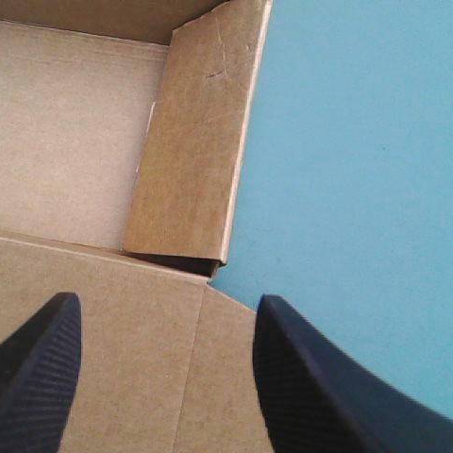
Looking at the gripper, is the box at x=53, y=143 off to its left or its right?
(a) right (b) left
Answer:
(b)
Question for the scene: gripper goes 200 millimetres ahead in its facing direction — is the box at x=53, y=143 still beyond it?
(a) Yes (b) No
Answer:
(a)
